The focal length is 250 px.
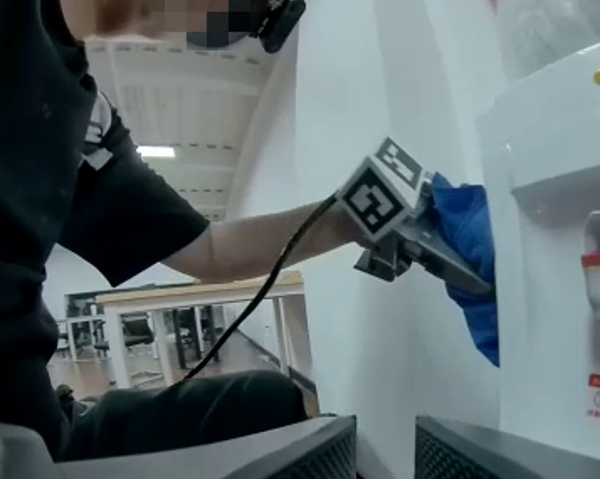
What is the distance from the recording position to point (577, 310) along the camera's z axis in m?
0.12

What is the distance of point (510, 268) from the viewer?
168 millimetres

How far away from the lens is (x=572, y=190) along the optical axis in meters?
0.13

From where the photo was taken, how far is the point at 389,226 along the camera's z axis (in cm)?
23.9

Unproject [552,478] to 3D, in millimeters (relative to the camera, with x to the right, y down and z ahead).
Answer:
(59, 60, 24)

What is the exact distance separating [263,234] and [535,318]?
325 millimetres

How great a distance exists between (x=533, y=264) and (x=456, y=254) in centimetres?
8.3

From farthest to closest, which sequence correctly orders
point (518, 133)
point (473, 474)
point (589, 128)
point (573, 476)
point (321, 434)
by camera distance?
point (518, 133) > point (589, 128) > point (321, 434) > point (473, 474) > point (573, 476)

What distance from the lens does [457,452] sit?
0.05 m

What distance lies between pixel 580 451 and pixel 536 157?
27.4 cm

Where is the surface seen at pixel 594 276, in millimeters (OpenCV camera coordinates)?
(174, 12, 86)

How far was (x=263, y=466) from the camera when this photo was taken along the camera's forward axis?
0.06 metres

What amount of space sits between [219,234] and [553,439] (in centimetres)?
46.2

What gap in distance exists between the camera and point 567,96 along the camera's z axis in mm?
125

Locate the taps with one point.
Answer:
(599, 257)

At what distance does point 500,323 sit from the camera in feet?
0.56

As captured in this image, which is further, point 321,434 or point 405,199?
point 405,199

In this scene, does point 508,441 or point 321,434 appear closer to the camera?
point 508,441
